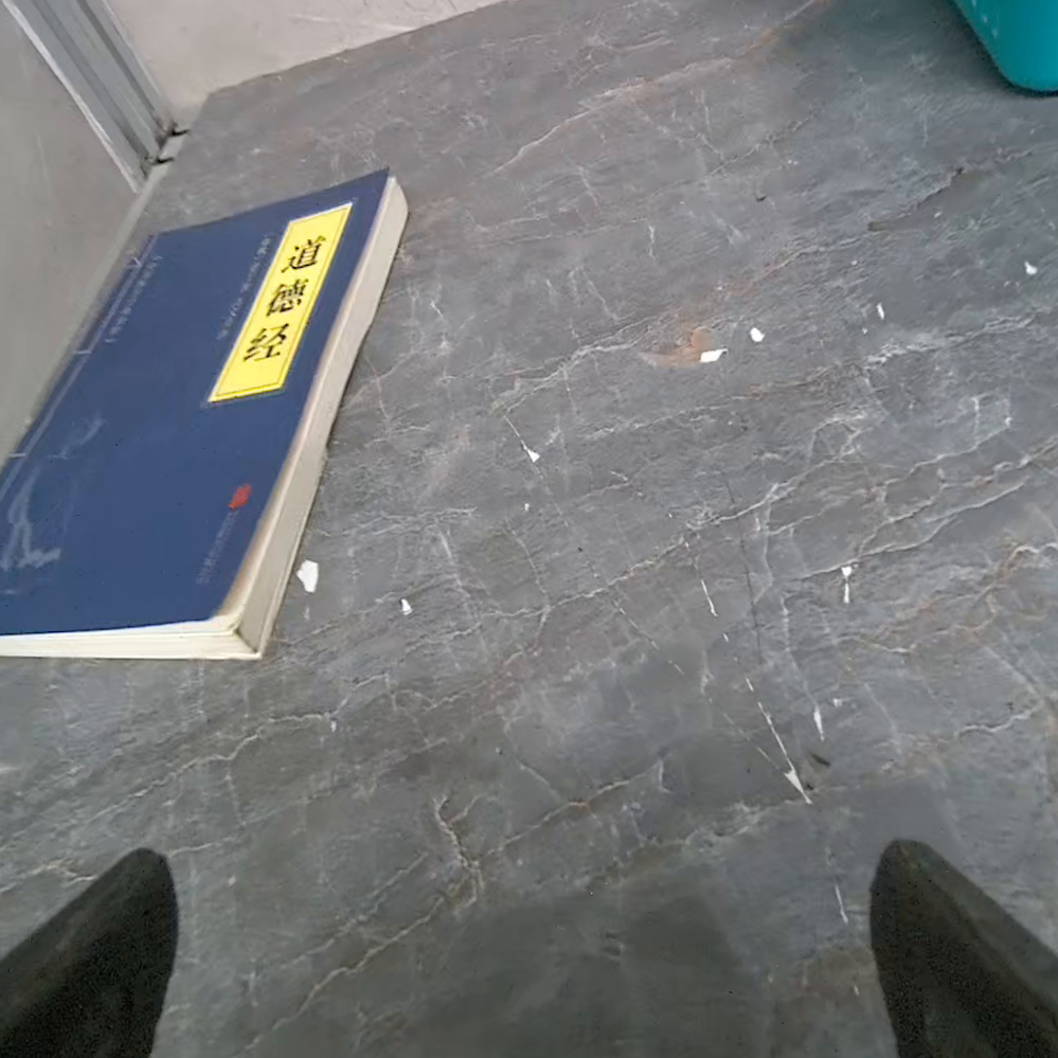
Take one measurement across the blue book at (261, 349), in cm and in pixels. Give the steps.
Actual span ≈ 20.3 cm
Endpoints: (72, 658), (369, 174)
Span in pixels = √((369 - 72)² + (658 - 174)²) = 568 px
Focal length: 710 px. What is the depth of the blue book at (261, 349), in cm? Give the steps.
Distance from the camera = focal length × actual span / span in pixels = 710 × 20.3 / 568 = 25.4 cm
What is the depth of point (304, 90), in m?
0.419
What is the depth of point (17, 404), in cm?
35.1
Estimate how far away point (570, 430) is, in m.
0.209
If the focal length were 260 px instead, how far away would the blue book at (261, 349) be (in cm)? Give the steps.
Distance from the camera = focal length × actual span / span in pixels = 260 × 20.3 / 568 = 9.3 cm
